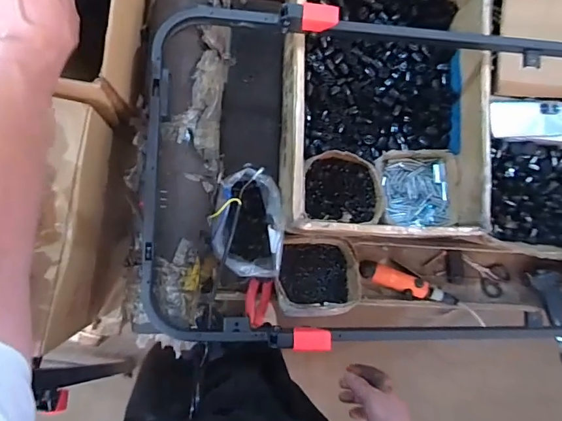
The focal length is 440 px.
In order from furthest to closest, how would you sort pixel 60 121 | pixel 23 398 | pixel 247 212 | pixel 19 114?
pixel 247 212
pixel 60 121
pixel 19 114
pixel 23 398

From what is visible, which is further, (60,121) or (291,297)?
(291,297)

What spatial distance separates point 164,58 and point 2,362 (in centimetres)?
49.0

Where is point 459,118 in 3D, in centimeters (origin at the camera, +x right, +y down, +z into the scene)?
(34.9, -18.0, 85.3)

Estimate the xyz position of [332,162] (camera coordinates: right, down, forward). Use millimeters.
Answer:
(101, -94, 848)

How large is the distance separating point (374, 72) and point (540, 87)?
0.36 m

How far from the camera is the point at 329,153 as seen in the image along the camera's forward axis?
811mm

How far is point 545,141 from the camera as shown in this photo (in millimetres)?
897

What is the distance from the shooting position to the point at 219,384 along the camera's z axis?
29.31 inches

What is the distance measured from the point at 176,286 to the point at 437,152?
1.764 ft

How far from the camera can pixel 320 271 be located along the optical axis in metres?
0.86

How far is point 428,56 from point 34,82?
724 mm

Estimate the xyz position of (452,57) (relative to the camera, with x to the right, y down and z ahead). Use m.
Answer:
(0.345, -0.307, 0.875)

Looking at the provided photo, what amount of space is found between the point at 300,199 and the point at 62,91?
1.202 ft

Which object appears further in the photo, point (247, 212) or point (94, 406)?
point (94, 406)

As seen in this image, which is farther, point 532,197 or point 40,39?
point 532,197

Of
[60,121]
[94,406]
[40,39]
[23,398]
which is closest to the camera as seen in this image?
[23,398]

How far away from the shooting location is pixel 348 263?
86.3 cm

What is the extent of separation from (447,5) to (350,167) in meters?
0.38

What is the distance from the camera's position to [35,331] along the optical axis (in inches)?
21.95

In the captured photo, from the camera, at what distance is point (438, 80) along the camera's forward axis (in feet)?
2.88

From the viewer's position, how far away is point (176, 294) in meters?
0.66

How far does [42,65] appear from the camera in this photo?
17.52 inches
